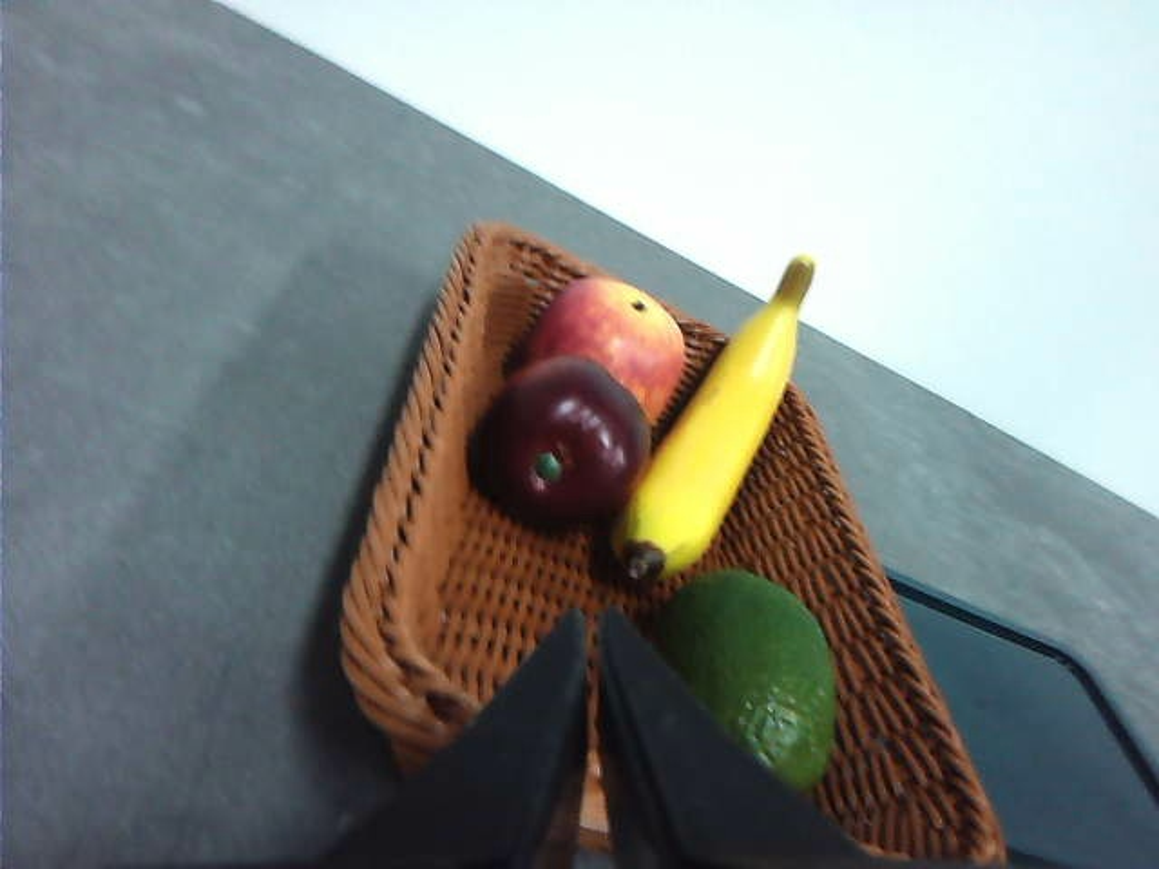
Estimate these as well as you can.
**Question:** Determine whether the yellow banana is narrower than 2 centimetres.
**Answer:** nope

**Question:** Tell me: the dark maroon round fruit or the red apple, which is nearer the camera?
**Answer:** the dark maroon round fruit

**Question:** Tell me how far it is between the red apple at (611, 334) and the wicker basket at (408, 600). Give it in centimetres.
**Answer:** around 17.6 centimetres

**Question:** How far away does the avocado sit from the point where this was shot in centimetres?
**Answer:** around 24.2 centimetres

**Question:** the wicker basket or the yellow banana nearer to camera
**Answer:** the wicker basket

